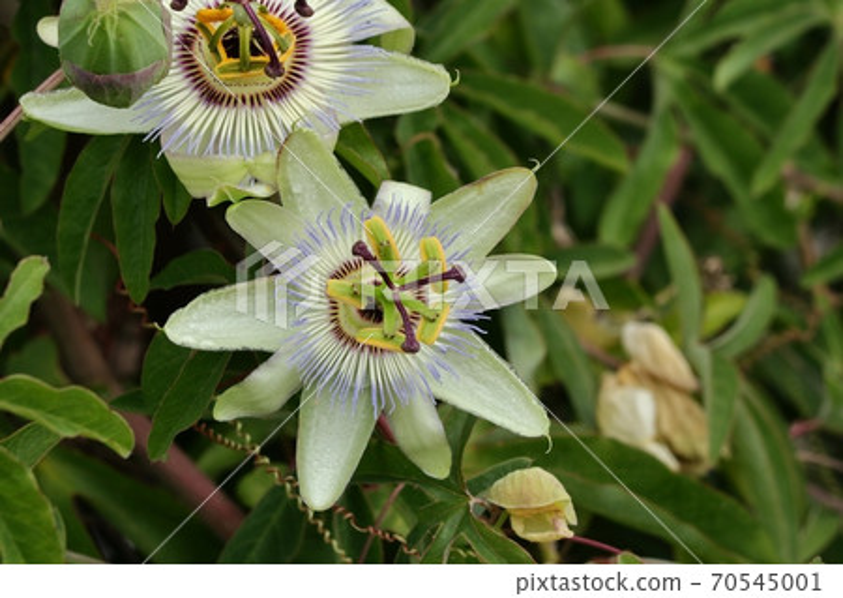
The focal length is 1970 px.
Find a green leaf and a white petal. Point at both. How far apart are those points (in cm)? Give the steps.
Green leaf: at (645, 497), depth: about 45.2 cm
White petal: at (81, 113), depth: about 39.5 cm
Difference across the image: about 14.5 cm
Depth difference = 45.2 - 39.5 = 5.7 cm
Straight-line distance = sqrt(difference across the image^2 + depth difference^2) = sqrt(14.5^2 + 5.7^2) = 15.6 cm
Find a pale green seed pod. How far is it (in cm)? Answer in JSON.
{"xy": [534, 505], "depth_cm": 39.4}
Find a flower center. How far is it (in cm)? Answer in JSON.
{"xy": [392, 293], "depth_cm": 39.0}
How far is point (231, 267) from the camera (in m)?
0.402
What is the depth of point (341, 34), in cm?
41.2
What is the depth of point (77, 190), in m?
0.417
